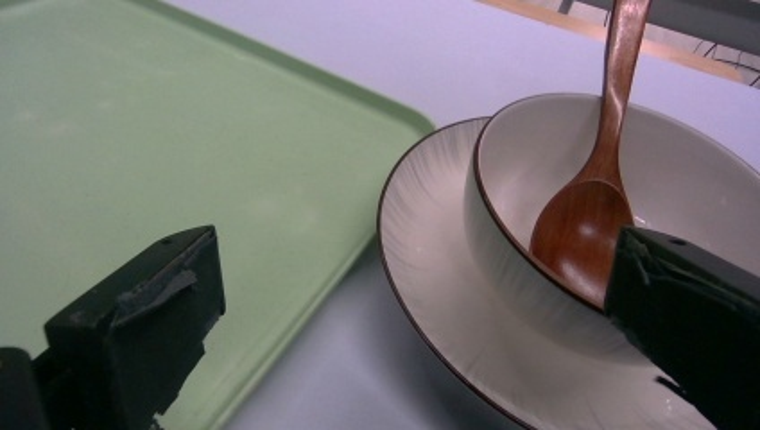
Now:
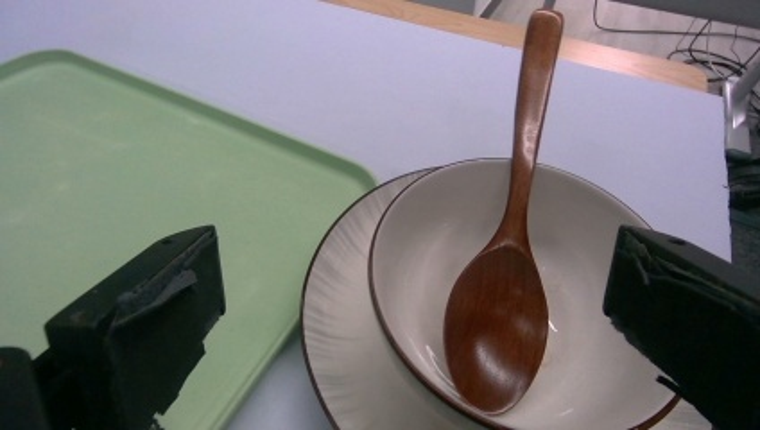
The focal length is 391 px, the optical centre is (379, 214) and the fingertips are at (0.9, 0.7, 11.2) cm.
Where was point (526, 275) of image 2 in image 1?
[615, 209]
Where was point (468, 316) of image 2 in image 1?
[552, 247]
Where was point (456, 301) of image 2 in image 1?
[540, 231]
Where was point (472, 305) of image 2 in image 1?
[556, 237]
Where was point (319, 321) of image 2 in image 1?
[394, 246]
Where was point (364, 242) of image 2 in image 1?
[428, 180]
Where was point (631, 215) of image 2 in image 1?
[740, 165]
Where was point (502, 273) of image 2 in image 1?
[590, 206]
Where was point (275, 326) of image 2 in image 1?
[338, 253]
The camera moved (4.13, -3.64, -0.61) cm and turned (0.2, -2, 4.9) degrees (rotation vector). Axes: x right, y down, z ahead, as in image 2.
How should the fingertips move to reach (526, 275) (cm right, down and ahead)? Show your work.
In image 1: (615, 209)
Lens distortion: small
Without the rotation = (615, 209) rotated by (-0.2, 2, -4.9) degrees = (633, 189)
Disparity in x = 633 - 526 = 107 px
Pixels from centre = 633 - 379 = 254 px
Depth = (focal length × move right - pixels from centre × move ahead) / disparity = (391 × 4.13 - 254 × (-0.61)) / 107 = (1614.83 - (-154.94)) / 107 = 1769.77 / 107 = 16.5 cm
Right of the camera = (x - centre x) × depth / focal length = (526 - 379) × 16.5 / 391 = 6.2 cm
Down from the camera = (y - centre y) × depth / focal length = (275 - 214) × 16.5 / 391 = 2.6 cm
From the fingertips = (right, down, depth) - fingertips = (6.2, 2.6, 16.5) - (0.9, 0.7, 11.2) = (5.3, 1.9, 5.3) cm
Is that point where the fingertips would close? no
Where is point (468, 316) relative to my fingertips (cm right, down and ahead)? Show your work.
In image 1: (552, 247)
Lens distortion: small
Without the rotation = (552, 247) rotated by (-0.2, 2, -4.9) degrees = (571, 233)
Disparity in x = 571 - 468 = 103 px
Pixels from centre = 571 - 379 = 192 px
Depth = (focal length × move right - pixels from centre × move ahead) / disparity = (391 × 4.13 - 192 × (-0.61)) / 103 = (1614.83 - (-117.12)) / 103 = 1731.95 / 103 = 16.8 cm
Right of the camera = (x - centre x) × depth / focal length = (468 - 379) × 16.8 / 391 = 3.8 cm
Down from the camera = (y - centre y) × depth / focal length = (316 - 214) × 16.8 / 391 = 4.4 cm
From the fingertips = (right, down, depth) - fingertips = (3.8, 4.4, 16.8) - (0.9, 0.7, 11.2) = (2.9, 3.7, 5.6) cm
Is that point where the fingertips would close? no
